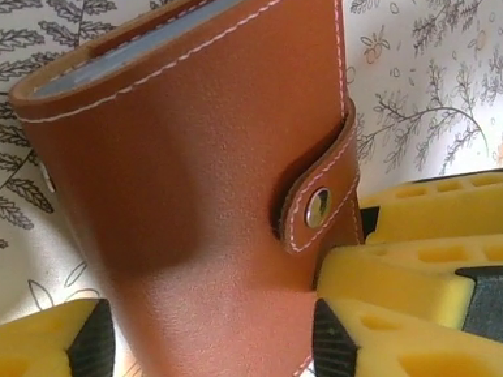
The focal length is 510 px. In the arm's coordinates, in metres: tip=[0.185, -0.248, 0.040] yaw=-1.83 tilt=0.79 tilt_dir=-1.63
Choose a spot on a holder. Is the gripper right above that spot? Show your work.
Holder: pixel (200, 188)
Spot straight below the gripper: (177, 297)
Offset right in the picture ≈ 0.004 m
Offset up in the picture ≈ 0.023 m
Picture right, in the arm's axes = (cos(yaw), sin(yaw)) = (cos(-1.83), sin(-1.83)) = (-0.256, -0.967)
Picture up, in the arm's axes = (-sin(yaw), cos(yaw)) = (0.967, -0.256)
Move = offset right × picture right + offset up × picture up = 0.004 × (-0.256, -0.967) + 0.023 × (0.967, -0.256) = (0.021, -0.010) m
Target = tip + move = (0.185, -0.248) + (0.021, -0.010) = (0.206, -0.258) m
Length of the move = √(0.021² + (-0.010)²) = 0.023 m
Lined up (within 0.02 m)? 0.023 ≥ 0.02, so no
